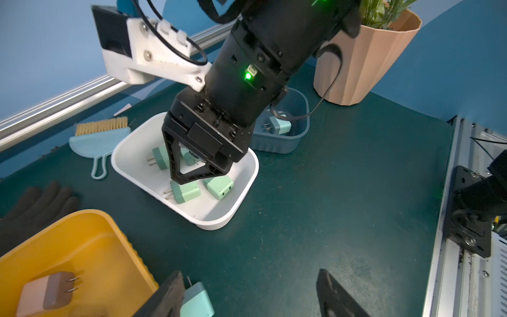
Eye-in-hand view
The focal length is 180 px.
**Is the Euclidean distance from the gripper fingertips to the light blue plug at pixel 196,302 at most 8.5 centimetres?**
nope

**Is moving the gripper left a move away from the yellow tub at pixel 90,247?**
nope

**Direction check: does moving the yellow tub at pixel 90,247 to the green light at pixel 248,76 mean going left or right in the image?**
right

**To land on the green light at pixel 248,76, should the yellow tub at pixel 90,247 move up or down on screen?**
up

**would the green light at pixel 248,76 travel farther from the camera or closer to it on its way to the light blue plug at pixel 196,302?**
farther

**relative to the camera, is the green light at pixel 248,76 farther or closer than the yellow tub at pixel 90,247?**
closer

